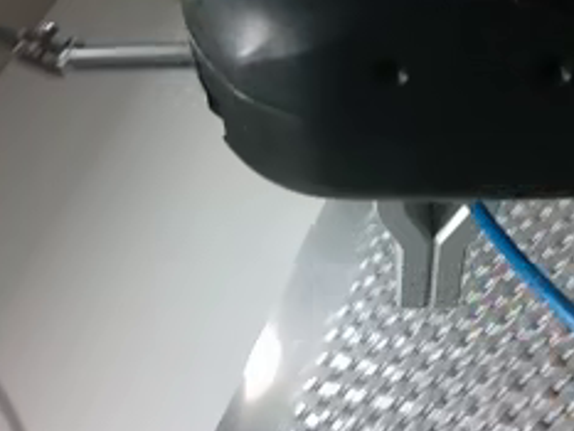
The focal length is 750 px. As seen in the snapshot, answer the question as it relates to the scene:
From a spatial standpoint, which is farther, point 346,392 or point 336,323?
point 336,323

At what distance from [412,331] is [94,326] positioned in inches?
11.87

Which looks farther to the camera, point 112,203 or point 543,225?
point 112,203

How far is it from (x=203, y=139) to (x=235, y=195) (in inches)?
3.99

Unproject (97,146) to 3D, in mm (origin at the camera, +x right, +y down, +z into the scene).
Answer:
(-200, -72, 833)

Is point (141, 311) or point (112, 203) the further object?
point (112, 203)

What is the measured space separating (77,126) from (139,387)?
15.54 inches

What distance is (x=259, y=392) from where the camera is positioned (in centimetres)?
49.9

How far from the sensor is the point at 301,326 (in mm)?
516

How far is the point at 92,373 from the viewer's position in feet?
2.012

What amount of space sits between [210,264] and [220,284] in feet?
0.092

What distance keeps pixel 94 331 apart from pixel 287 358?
0.213 meters

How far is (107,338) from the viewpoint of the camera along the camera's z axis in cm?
63.2

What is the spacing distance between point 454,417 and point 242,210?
30.4 centimetres

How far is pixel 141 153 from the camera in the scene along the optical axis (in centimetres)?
79.0

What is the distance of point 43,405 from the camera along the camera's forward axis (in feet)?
1.985

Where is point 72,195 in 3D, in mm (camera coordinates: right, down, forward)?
(-217, -19, 800)

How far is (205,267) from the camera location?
64.1cm

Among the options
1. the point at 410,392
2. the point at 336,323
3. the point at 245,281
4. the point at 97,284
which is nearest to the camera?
the point at 410,392

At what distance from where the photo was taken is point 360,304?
503 millimetres

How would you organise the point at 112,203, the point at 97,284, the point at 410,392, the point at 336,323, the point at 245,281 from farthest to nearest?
the point at 112,203, the point at 97,284, the point at 245,281, the point at 336,323, the point at 410,392

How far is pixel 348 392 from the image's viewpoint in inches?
18.31

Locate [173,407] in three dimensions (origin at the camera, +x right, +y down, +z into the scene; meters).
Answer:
(-0.082, 0.139, 0.546)
